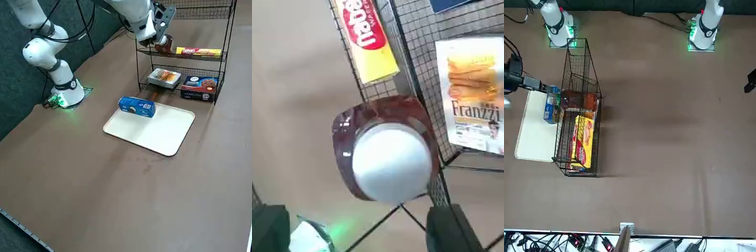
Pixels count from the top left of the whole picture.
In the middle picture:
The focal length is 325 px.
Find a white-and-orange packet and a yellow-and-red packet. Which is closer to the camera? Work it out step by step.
White-and-orange packet: pixel (479, 95), depth ≈ 42.5 cm
Yellow-and-red packet: pixel (351, 11), depth ≈ 28.4 cm
Comparison: 28.4 < 42.5
Answer: yellow-and-red packet
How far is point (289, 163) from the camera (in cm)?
106.8
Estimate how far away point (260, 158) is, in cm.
124.2
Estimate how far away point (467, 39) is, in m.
0.410
